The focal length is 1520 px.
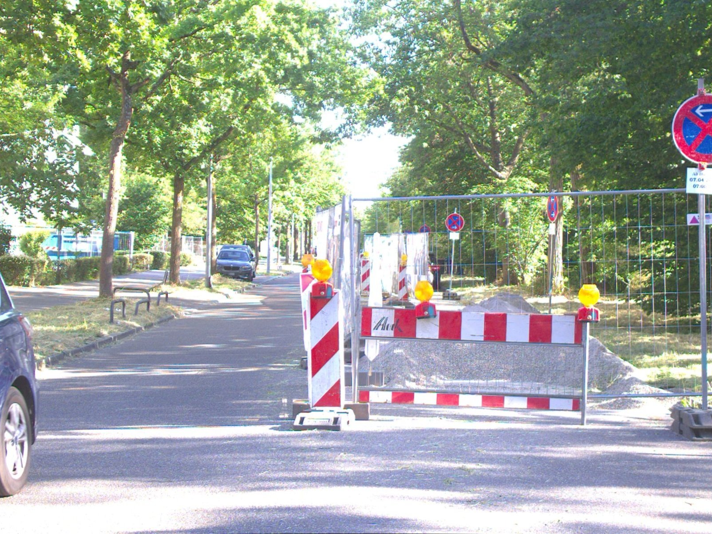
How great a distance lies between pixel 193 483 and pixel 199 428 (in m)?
3.26

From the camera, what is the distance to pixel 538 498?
31.2 feet

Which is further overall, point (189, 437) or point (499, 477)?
point (189, 437)

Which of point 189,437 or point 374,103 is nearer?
point 189,437

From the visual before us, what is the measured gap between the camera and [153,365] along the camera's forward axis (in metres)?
20.5

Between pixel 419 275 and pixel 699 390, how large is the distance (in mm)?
26118

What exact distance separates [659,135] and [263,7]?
414 inches

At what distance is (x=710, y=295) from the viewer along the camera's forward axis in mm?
29277

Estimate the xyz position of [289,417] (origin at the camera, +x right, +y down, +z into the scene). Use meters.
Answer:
(-0.61, 1.38, 14.05)

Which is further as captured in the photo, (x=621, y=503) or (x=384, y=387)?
(x=384, y=387)

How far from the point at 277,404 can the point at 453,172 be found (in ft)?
178

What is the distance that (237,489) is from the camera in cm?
987

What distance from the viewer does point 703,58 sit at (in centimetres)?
2598

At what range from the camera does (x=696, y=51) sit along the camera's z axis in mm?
22556

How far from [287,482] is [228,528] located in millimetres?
1682

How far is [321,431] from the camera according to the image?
12805 mm

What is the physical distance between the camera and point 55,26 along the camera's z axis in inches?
983

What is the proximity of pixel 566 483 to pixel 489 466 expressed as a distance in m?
0.77

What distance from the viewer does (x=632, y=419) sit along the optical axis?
1427 centimetres

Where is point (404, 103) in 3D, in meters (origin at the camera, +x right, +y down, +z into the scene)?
(1.61, -5.44, 51.13)

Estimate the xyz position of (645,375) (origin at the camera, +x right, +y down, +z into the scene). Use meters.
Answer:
(3.25, 1.21, 17.17)

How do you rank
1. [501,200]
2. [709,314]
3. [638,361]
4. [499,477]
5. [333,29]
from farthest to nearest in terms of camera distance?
1. [501,200]
2. [333,29]
3. [709,314]
4. [638,361]
5. [499,477]

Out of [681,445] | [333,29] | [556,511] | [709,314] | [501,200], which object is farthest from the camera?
[501,200]
